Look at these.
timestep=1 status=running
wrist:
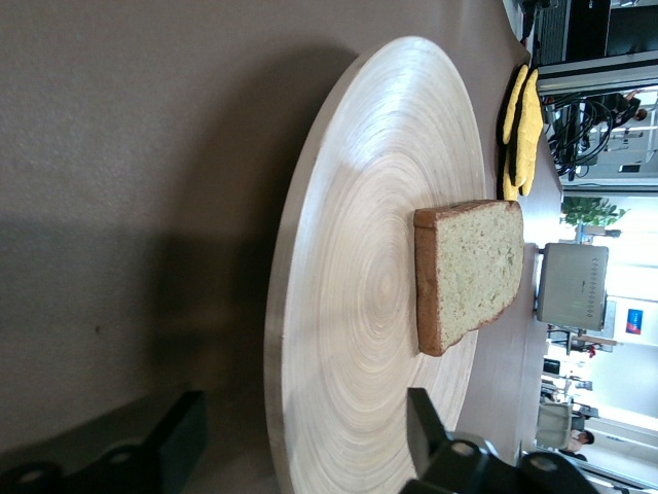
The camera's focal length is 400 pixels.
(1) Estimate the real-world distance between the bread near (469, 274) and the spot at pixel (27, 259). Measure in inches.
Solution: 11 inches
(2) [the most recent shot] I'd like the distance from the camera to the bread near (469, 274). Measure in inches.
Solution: 13 inches
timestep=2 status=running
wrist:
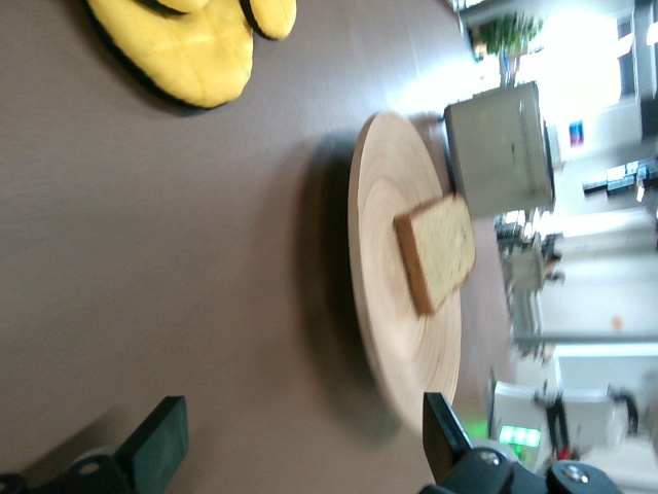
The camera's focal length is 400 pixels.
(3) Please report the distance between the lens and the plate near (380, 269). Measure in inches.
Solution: 15 inches
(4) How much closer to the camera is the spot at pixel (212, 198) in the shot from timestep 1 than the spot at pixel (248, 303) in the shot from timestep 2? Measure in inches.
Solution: 3 inches
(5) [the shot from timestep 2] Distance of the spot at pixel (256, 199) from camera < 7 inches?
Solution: No
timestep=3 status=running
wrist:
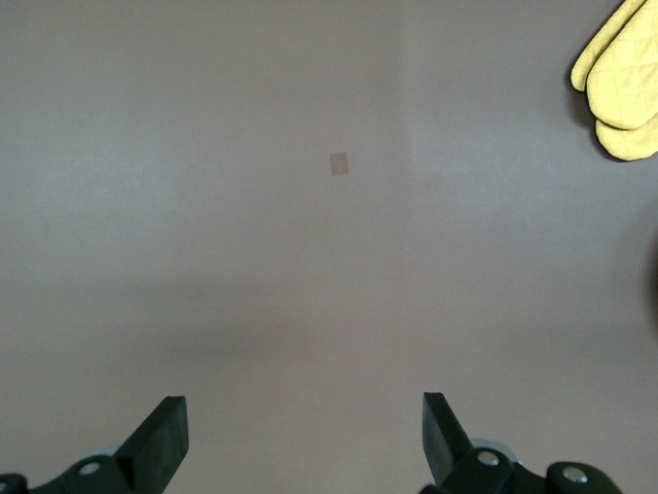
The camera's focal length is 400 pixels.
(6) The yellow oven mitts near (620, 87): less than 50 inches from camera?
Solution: Yes
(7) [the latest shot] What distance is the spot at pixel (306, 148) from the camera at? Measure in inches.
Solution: 22 inches
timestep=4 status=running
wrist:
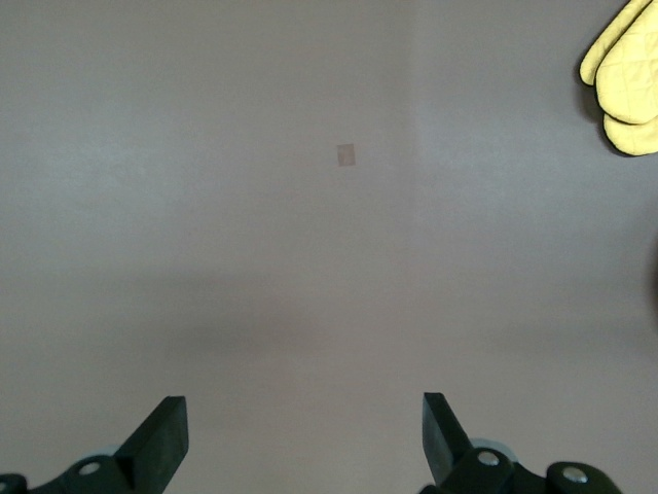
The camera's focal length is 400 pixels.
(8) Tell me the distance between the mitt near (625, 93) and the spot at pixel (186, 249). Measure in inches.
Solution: 24 inches
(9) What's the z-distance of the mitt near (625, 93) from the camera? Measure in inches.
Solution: 20 inches
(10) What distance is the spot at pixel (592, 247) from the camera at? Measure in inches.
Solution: 22 inches
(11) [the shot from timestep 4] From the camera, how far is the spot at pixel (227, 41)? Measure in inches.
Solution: 21 inches
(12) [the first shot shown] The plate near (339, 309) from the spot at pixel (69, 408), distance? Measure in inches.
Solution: 5 inches
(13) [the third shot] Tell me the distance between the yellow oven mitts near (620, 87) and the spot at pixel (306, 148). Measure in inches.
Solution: 16 inches
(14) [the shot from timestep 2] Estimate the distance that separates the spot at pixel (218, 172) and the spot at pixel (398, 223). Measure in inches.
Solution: 10 inches
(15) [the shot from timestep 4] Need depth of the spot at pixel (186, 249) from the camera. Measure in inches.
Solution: 23 inches
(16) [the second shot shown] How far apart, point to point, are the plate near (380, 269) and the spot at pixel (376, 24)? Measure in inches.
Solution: 13 inches
